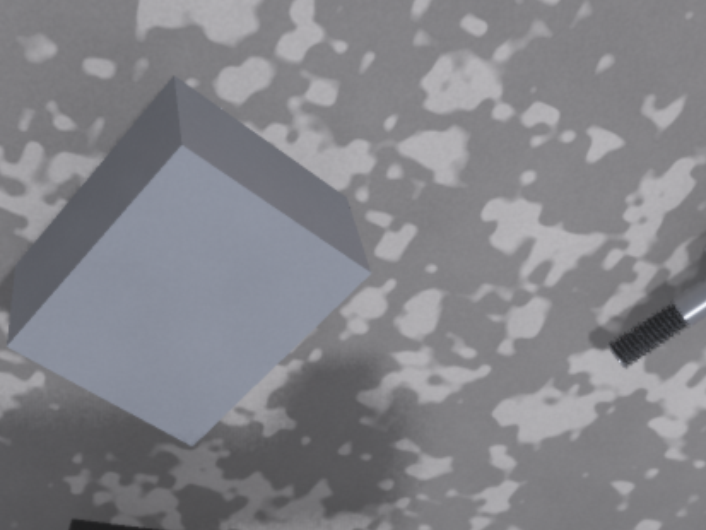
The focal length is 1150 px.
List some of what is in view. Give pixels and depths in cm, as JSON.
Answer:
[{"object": "bolt", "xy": [700, 301], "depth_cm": 20.7}, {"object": "block", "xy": [185, 267], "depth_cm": 16.9}]

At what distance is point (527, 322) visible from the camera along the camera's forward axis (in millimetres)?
216

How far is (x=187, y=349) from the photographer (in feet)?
0.58

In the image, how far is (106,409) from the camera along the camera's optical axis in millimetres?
210

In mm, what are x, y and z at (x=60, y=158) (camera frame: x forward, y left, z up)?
(179, 46, 17)

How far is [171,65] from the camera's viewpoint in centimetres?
17.4

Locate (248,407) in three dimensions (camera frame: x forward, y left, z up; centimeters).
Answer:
(21.6, 2.0, -2.7)

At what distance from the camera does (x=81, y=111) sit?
17.6 cm

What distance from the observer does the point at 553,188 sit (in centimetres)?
20.0

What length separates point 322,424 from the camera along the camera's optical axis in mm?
222

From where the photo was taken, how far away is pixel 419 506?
0.785 ft
